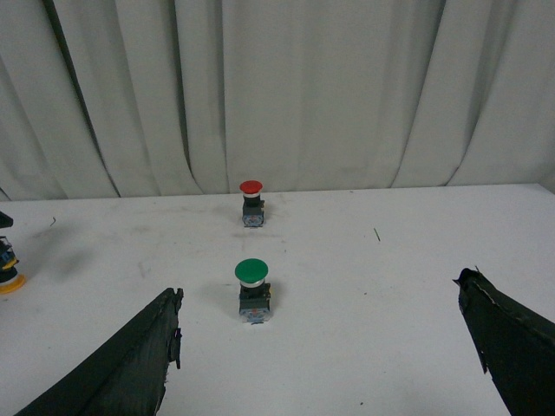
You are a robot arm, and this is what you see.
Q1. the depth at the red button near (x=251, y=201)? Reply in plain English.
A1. 22.8 inches.

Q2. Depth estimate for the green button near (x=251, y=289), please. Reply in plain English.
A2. Somewhere near 15.5 inches.

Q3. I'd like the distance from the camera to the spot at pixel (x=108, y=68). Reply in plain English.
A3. Close to 21.6 inches.

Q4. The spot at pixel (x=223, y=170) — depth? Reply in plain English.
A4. About 26.7 inches from the camera.

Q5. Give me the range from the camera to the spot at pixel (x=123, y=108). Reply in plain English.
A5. About 23.2 inches from the camera.

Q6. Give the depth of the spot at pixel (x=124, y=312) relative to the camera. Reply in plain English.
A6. Roughly 17.5 inches from the viewpoint.

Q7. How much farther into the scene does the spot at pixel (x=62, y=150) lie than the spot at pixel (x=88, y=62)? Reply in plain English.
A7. 3.9 inches behind.

